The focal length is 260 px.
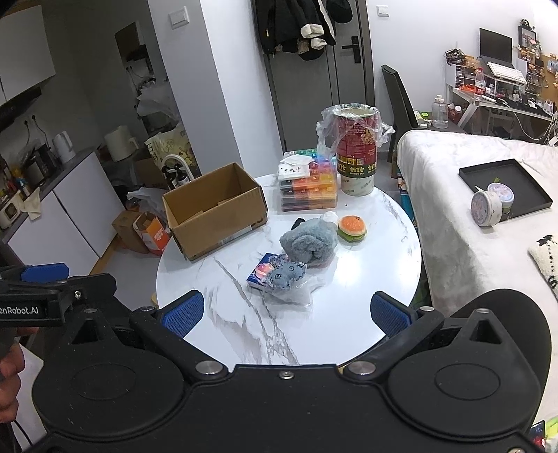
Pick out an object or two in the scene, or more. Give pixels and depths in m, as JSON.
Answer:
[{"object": "kitchen counter", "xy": [68, 166], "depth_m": 1.330}, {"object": "grey plush", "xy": [309, 242], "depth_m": 0.431}, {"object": "small bagged plush", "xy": [286, 275], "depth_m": 0.393}, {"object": "burger toy", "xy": [352, 228], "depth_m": 0.491}]

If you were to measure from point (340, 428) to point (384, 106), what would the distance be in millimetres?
2137

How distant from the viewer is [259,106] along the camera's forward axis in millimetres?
1554

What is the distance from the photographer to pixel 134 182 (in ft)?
6.01

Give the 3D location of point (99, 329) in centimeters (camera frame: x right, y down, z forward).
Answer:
(-6.0, 3.2, 6.3)

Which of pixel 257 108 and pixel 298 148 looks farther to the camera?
pixel 298 148

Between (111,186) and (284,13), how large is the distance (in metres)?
1.75

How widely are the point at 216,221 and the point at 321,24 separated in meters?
1.52

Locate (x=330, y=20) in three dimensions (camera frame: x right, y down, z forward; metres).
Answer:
(0.288, -1.386, 1.285)

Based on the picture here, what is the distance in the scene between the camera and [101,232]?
1.59 meters

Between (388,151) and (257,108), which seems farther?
(388,151)

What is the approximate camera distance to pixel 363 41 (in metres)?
1.44

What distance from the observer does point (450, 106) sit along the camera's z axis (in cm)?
143.5

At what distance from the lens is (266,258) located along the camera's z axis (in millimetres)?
482

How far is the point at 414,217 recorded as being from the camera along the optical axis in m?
1.22

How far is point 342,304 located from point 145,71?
332.1 cm

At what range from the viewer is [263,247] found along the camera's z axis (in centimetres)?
53.7
